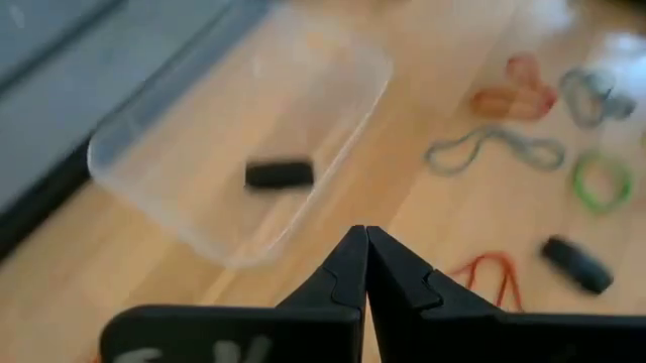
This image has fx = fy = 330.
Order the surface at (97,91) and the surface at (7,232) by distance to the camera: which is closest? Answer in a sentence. The surface at (7,232) is the nearer one.
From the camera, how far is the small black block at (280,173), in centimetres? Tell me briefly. Looks like 28.1 centimeters.
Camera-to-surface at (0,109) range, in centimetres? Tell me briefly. Close to 30.4 centimeters.
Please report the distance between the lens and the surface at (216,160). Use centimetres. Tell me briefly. Depth: 29.6 centimeters.
